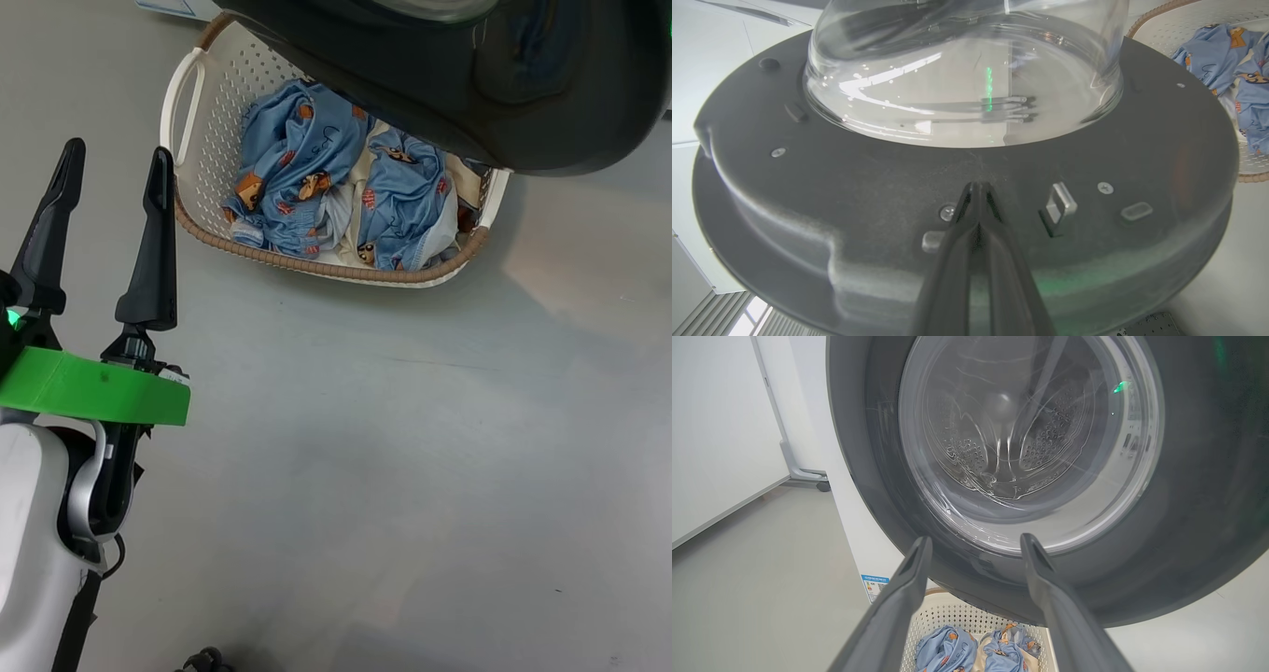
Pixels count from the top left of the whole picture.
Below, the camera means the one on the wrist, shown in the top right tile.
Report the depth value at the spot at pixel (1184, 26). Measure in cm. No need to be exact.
~31 cm

